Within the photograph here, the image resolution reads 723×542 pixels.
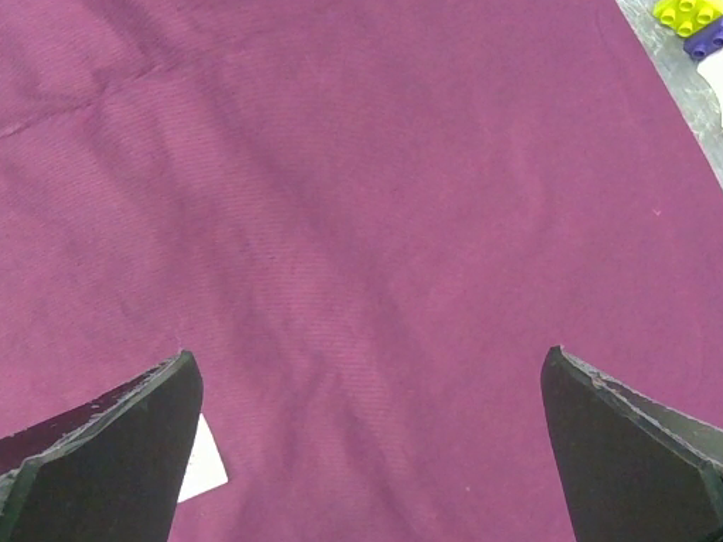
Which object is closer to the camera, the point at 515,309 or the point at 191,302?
the point at 191,302

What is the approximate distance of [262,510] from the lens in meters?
0.281

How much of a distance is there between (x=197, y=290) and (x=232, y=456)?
0.079 metres

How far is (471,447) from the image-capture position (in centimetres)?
32.0

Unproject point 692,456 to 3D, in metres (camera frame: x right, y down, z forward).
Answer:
(0.046, 0.025, 0.081)

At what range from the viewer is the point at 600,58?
39.8 centimetres

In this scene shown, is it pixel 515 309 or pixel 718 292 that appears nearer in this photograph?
pixel 515 309

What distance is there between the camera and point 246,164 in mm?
309

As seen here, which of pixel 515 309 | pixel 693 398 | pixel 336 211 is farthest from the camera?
pixel 693 398

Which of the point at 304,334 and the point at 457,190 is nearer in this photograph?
the point at 304,334

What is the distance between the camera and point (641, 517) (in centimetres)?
9.2

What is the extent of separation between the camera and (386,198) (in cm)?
33.0

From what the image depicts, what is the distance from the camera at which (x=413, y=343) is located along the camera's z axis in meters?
0.321

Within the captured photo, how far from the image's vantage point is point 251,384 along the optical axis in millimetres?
290

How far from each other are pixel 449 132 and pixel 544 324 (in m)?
0.123

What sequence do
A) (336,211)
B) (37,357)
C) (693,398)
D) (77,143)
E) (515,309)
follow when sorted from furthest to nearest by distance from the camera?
(693,398)
(515,309)
(336,211)
(77,143)
(37,357)

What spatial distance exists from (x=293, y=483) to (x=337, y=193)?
0.147 metres

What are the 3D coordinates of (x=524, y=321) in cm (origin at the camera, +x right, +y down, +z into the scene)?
(9.2, 2.9, 34.4)

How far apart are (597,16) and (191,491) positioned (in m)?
0.376

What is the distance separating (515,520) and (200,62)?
0.946 ft

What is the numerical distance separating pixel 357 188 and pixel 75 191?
135mm

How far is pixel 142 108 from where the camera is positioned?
298mm

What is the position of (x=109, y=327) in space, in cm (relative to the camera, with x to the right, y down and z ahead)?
(-11.3, 2.6, 27.5)
